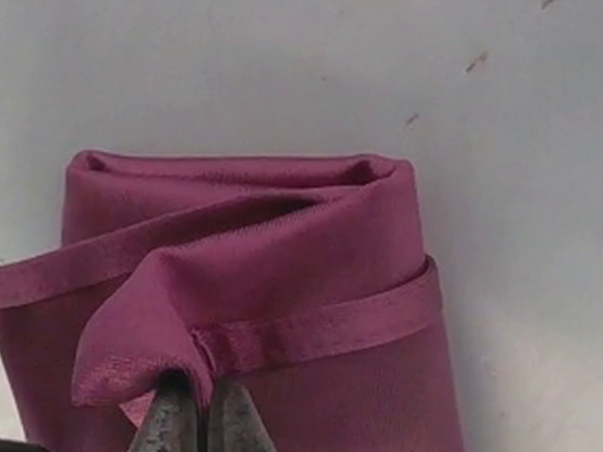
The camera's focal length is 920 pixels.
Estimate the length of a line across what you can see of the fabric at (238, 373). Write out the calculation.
Physical size ~ 8.7 cm
Edge pixels: (8, 370), (452, 377)
Size in the image = sqrt((452 - 8)**2 + (377 - 370)**2) = 444 px
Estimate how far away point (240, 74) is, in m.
0.175
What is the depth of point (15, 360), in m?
0.184
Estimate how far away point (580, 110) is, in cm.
15.6
